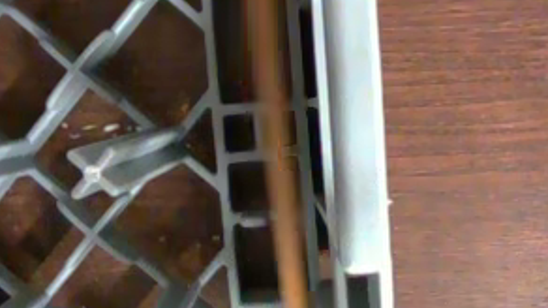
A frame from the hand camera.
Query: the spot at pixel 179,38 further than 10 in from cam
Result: No.
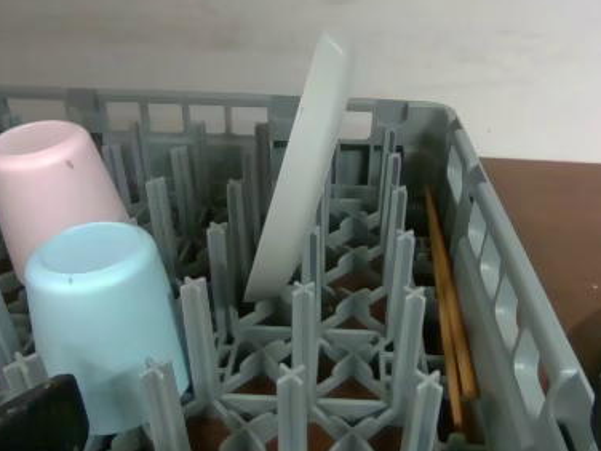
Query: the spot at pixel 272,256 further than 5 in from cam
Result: Yes.
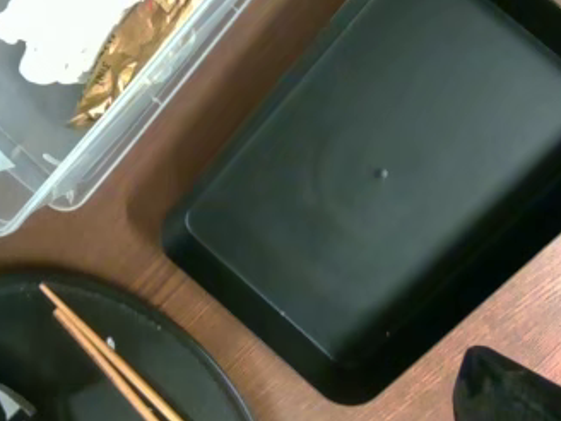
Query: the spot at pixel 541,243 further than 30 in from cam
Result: No.
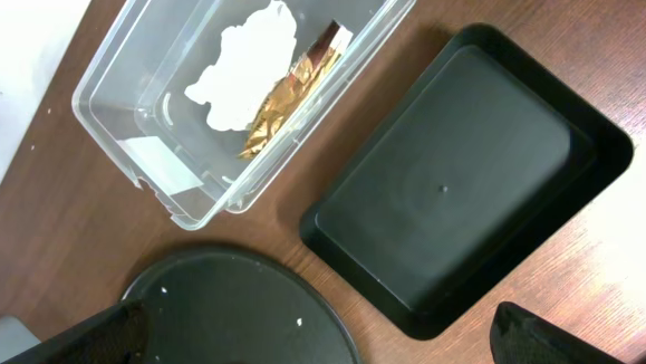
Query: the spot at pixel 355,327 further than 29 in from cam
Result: No.
